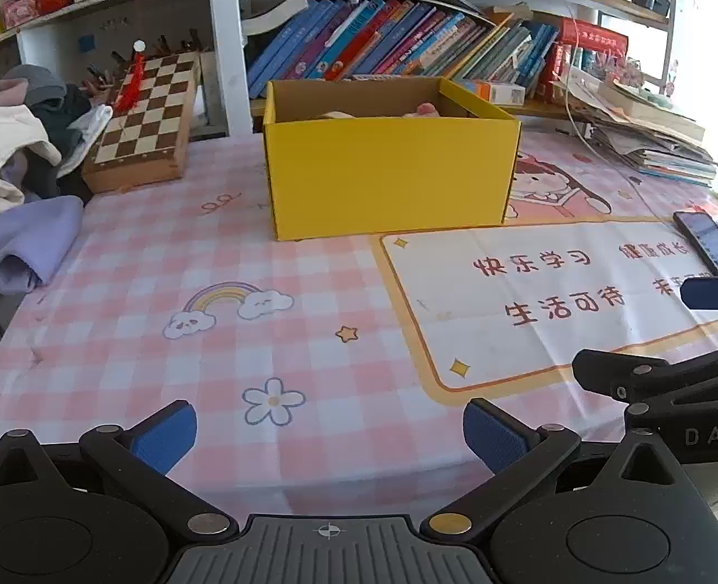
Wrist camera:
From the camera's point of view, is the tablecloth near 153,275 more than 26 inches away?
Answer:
no
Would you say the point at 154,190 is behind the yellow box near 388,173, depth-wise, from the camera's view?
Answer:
yes
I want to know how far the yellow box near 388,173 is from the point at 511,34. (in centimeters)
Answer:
about 58.8 centimeters
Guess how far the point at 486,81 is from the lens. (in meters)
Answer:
about 0.712 meters
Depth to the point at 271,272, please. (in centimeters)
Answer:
about 35.3 centimeters
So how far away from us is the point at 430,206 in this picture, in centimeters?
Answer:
about 39.1 centimeters
